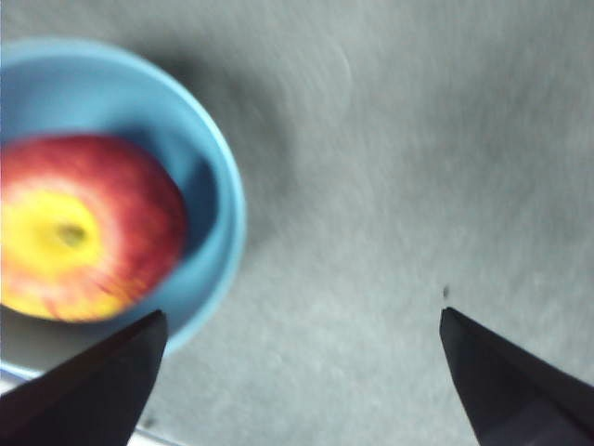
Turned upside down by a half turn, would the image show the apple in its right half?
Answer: yes
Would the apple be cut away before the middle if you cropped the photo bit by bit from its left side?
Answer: yes
